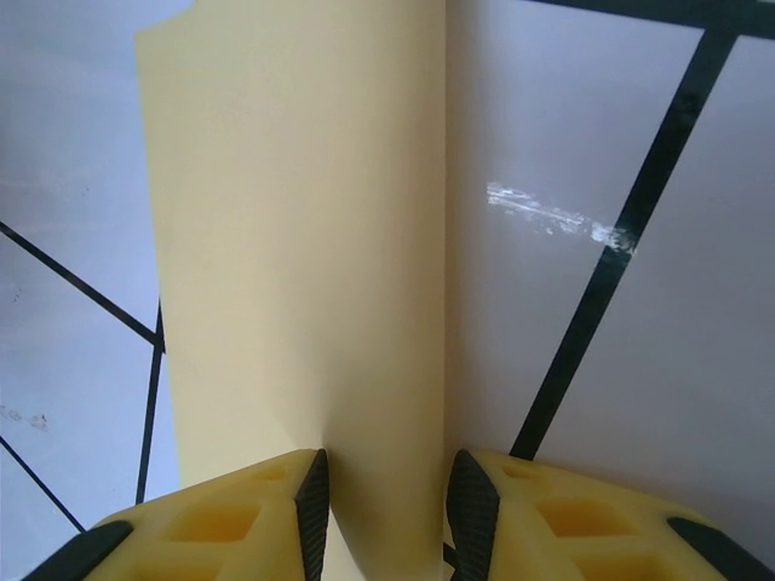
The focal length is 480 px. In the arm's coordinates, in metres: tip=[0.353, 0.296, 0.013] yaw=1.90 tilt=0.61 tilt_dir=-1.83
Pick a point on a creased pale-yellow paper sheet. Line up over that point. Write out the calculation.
Creased pale-yellow paper sheet: at (294, 111)
Going straight down, the gripper lands at: (397, 472)
Error right in the picture ≈ -0.021 m
Error up in the picture ≈ 0.069 m
Picture right, in the arm's axes = (cos(yaw), sin(yaw)) = (cos(1.90), sin(1.90)) = (-0.323, 0.946)
Picture up, in the arm's axes = (-sin(yaw), cos(yaw)) = (-0.946, -0.323)
Move = error right × picture right + error up × picture up = -0.021 × (-0.323, 0.946) + 0.069 × (-0.946, -0.323) = (-0.058, -0.042) m
Goal = tip + move = (0.353, 0.296) + (-0.058, -0.042) = (0.295, 0.254) m
Length of the move = √((-0.058)² + (-0.042)²) = 0.072 m
Lined up to begin with (within 0.02 m)? 0.072 ≥ 0.02, so no
